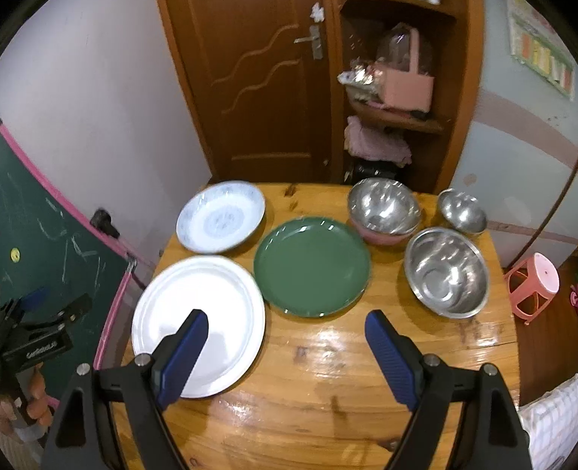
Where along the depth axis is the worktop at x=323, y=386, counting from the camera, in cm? That's 24.3 cm.
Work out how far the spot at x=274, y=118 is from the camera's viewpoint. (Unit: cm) I'd say 124.9 cm.
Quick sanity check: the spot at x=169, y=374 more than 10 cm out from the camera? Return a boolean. false
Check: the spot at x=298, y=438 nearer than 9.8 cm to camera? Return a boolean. false
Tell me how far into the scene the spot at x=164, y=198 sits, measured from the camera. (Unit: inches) 44.2 in, roughly.
